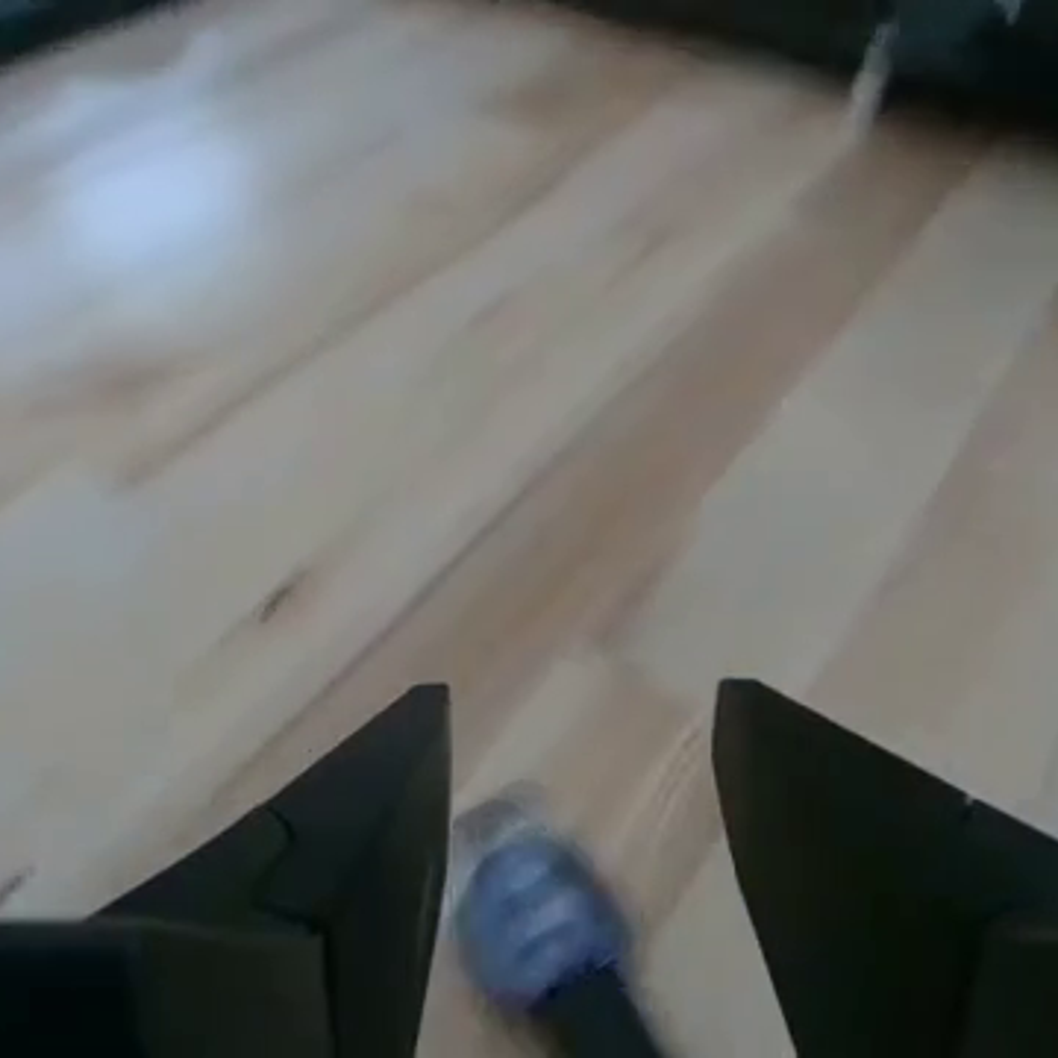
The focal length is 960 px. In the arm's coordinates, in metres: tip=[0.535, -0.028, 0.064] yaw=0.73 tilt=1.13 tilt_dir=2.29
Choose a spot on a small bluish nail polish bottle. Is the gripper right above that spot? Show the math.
Small bluish nail polish bottle: at (545, 924)
Where the gripper would land: (562, 907)
Error right in the image ~ -0.003 m
Error up in the image ~ -0.002 m
Image right, in the arm's axes = (cos(yaw), sin(yaw)) = (cos(0.73), sin(0.73)) = (0.745, 0.667)
Image up, in the arm's axes = (-sin(yaw), cos(yaw)) = (-0.667, 0.745)
Move = error right * image right + error up * image up = -0.003 * (0.745, 0.667) + (-0.002) * (-0.667, 0.745) = (-0.001, -0.003) m
Target = tip + move = (0.535, -0.028) + (-0.001, -0.003) = (0.534, -0.031) m
Length of the move = sqrt((-0.001)**2 + (-0.003)**2) = 0.003 m
Lined up (within 0.02 m)? 0.003 < 0.02, so yes
